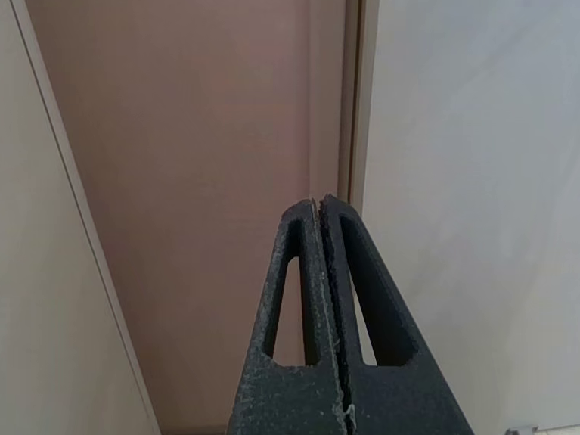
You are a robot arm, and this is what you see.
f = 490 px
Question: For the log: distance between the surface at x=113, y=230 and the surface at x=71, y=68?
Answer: Approximately 20.9cm.

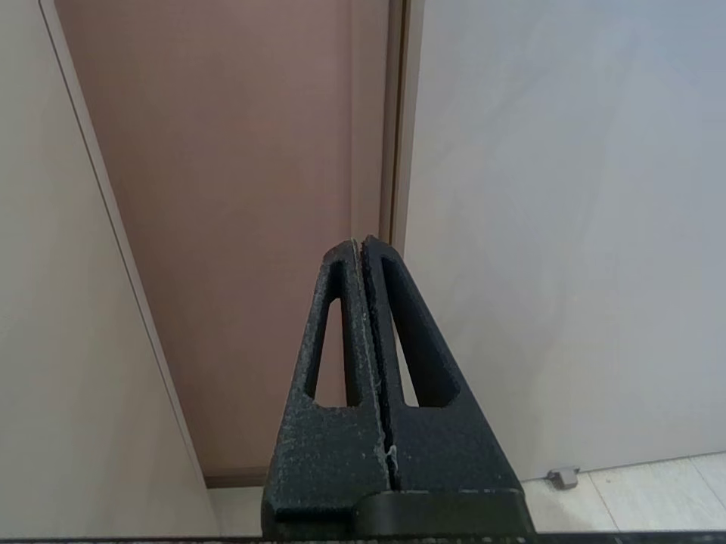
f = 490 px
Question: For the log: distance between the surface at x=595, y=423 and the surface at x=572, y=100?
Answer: Approximately 55.0cm.

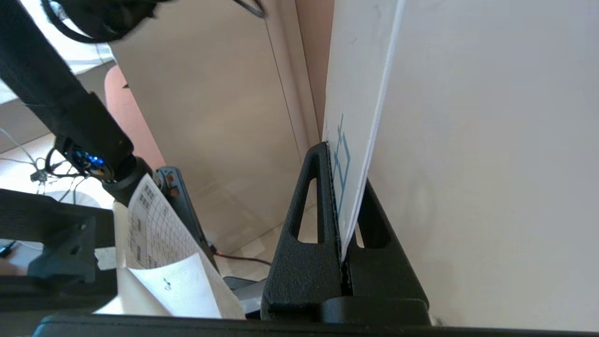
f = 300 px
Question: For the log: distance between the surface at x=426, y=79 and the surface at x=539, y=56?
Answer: Approximately 15.3cm.

